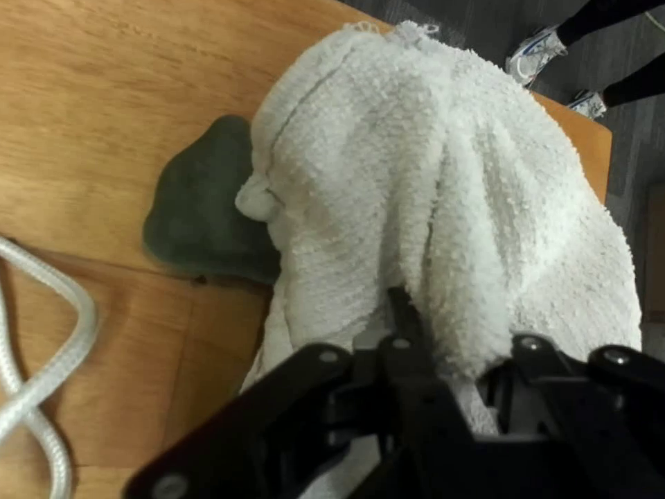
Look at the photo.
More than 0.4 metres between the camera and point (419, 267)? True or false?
false
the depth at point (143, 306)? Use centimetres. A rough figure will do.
approximately 20 centimetres
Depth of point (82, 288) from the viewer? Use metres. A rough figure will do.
approximately 0.18 metres
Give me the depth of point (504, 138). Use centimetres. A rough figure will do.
approximately 17 centimetres
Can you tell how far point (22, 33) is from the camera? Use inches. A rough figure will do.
approximately 8 inches
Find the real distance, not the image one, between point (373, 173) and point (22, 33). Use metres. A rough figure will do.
approximately 0.14 metres
